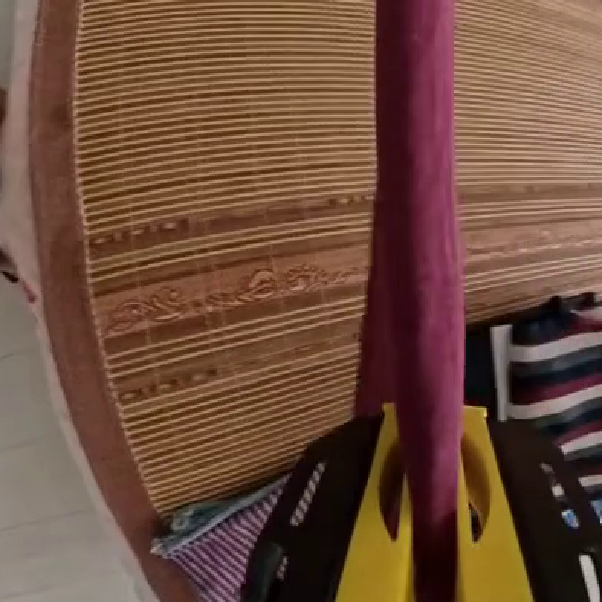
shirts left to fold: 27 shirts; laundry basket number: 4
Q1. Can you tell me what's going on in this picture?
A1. A gripper with yellow fingers holds a long piece of magenta cloth over a brown and tan woven mat, with striped clothes lying nearby.

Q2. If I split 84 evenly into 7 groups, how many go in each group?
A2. Each group gets 12.

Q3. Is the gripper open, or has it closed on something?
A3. Closed on some fabric

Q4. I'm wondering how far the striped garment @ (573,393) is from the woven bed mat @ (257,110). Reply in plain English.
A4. Estimated: 640 millimetres.

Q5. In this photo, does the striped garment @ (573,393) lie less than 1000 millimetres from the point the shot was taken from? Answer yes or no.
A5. Yes

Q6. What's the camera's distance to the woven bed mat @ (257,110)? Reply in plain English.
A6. Around 516 millimetres.

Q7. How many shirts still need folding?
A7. There are 27 shirts left to fold.

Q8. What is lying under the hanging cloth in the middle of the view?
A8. A woven mat with a brown border is under the cloth.

